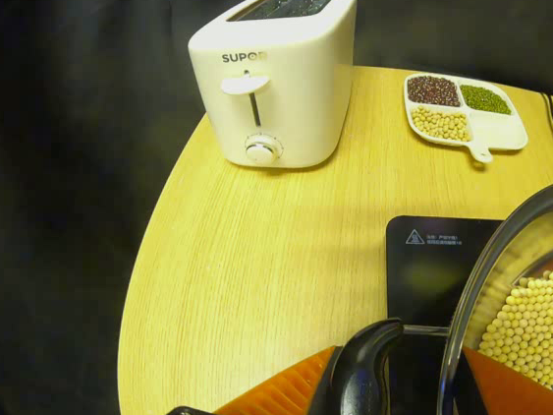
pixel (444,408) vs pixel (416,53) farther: pixel (416,53)
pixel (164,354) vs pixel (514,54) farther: pixel (514,54)
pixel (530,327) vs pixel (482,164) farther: pixel (482,164)
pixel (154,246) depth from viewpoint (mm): 292
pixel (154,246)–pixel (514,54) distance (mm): 538
